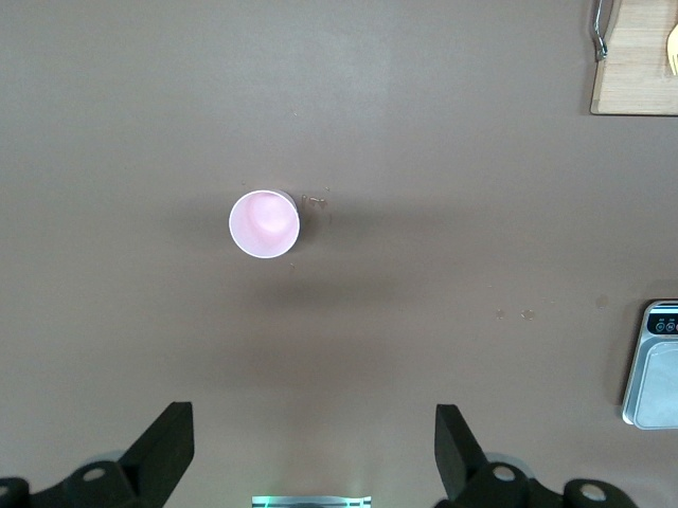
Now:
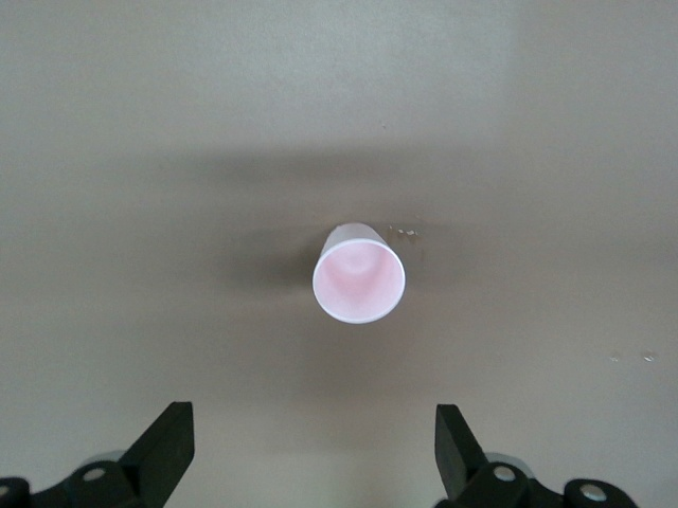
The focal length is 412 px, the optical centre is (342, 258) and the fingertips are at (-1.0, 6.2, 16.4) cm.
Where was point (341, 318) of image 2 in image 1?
[253, 254]
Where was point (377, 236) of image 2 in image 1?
[285, 195]
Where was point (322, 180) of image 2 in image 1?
[249, 155]
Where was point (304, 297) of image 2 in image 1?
[235, 250]
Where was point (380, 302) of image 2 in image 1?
[283, 243]
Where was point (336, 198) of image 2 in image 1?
[260, 170]
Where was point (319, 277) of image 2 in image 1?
[235, 221]
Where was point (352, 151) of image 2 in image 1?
[271, 133]
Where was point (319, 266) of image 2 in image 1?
[234, 210]
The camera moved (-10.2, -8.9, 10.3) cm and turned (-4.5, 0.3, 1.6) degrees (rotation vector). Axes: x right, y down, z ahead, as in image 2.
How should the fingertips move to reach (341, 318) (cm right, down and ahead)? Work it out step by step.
Same point in image 1: (253, 254)
Lens distortion: small
Without the rotation = (253, 254) rotated by (4.5, -0.3, -1.6) degrees = (250, 224)
Shift in y = 224 − 318 = -94 px
Pixels from centre = 224 − 258 = -34 px
Depth = (focal length × move down − pixels from centre × move ahead) / shift = (412 × (-8.9) − (-34) × 10.3) / (-94) = (-3666.8 − (-350.2)) / (-94) = -3316.6 / (-94) = 35.3 cm
Right of the camera = (x − centre x) × depth / focal length = (341 − 342) × 35.3 / 412 = -0.1 cm
Down from the camera = (y − centre y) × depth / focal length = (318 − 258) × 35.3 / 412 = 5.1 cm
From the fingertips = (right, down, depth) − fingertips = (-0.1, 5.1, 35.3) − (-1.0, 6.2, 16.4) = (0.9, -1.1, 18.9) cm
Between the fingers? no
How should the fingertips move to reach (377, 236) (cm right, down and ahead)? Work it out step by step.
Same point in image 1: (285, 195)
Lens distortion: small
Without the rotation = (285, 195) rotated by (4.5, -0.3, -1.6) degrees = (280, 163)
Shift in x = 280 − 377 = -97 px
Pixels from centre = 280 − 342 = -62 px
Depth = (focal length × move right − pixels from centre × move ahead) / shift = (412 × (-10.2) − (-62) × 10.3) / (-97) = (-4202.4 − (-638.6)) / (-97) = -3563.8 / (-97) = 36.7 cm
Right of the camera = (x − centre x) × depth / focal length = (377 − 342) × 36.7 / 412 = 3.1 cm
Down from the camera = (y − centre y) × depth / focal length = (236 − 258) × 36.7 / 412 = -2.0 cm
From the fingertips = (right, down, depth) − fingertips = (3.1, -2.0, 36.7) − (-1.0, 6.2, 16.4) = (4.1, -8.2, 20.3) cm
Between the fingers? no
